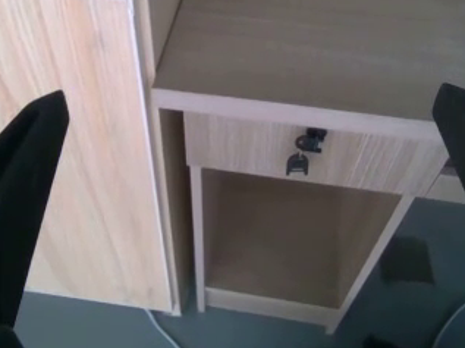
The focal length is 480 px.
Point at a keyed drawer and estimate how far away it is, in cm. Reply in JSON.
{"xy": [387, 165], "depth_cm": 54.4}
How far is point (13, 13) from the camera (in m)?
0.448
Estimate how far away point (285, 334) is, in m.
1.028
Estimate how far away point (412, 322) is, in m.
1.038
